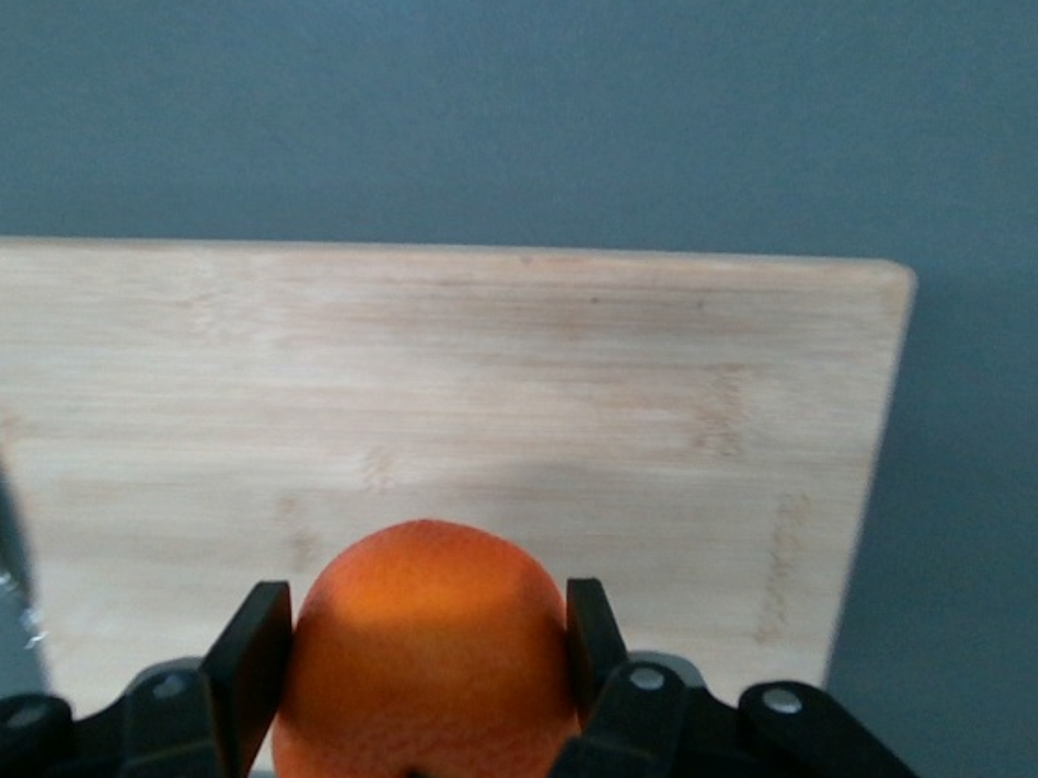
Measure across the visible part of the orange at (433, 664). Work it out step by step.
True size ≈ 5.6 cm
Endpoints: (288, 664), (567, 664)
Size in the image = 567 - 288 = 279 px
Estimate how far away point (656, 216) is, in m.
0.245
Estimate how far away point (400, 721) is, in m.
0.129
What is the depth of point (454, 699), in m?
0.131
